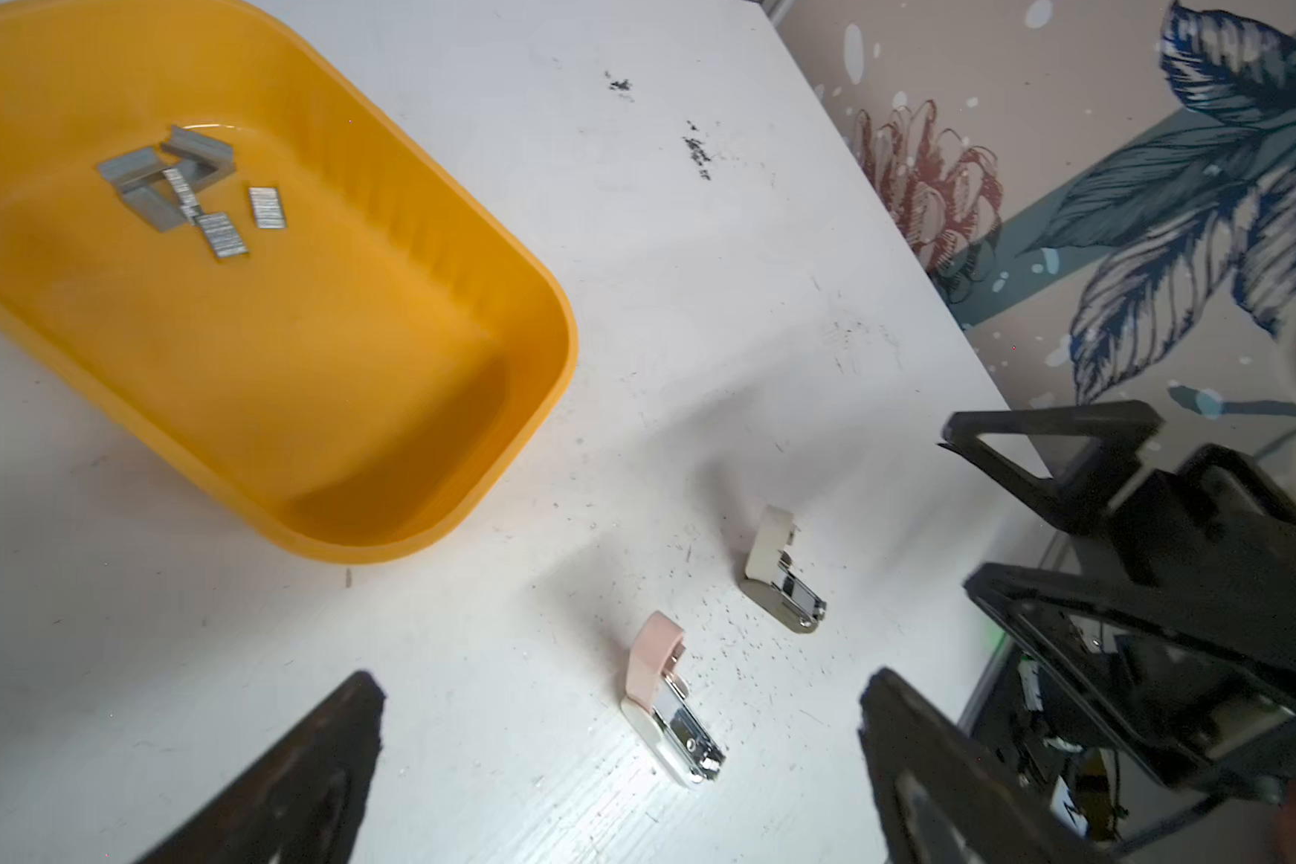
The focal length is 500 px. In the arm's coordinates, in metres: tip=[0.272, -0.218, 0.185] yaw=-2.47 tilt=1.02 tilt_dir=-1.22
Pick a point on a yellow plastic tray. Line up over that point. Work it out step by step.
Yellow plastic tray: at (343, 372)
Where the gripper would land: (443, 691)
Error right in the image ≈ -0.070 m
Error up in the image ≈ 0.135 m
Image right, in the arm's axes = (cos(yaw), sin(yaw)) = (cos(-2.47), sin(-2.47)) = (-0.783, -0.622)
Image up, in the arm's axes = (-sin(yaw), cos(yaw)) = (0.622, -0.783)
Move = error right · image right + error up · image up = -0.070 · (-0.783, -0.622) + 0.135 · (0.622, -0.783) = (0.139, -0.062) m
New position = tip + move = (0.272, -0.218) + (0.139, -0.062) = (0.411, -0.280) m
Length of the move = √(0.139² + (-0.062)²) = 0.152 m
Already lined up (within 0.02 m)? 0.152 ≥ 0.02, so no
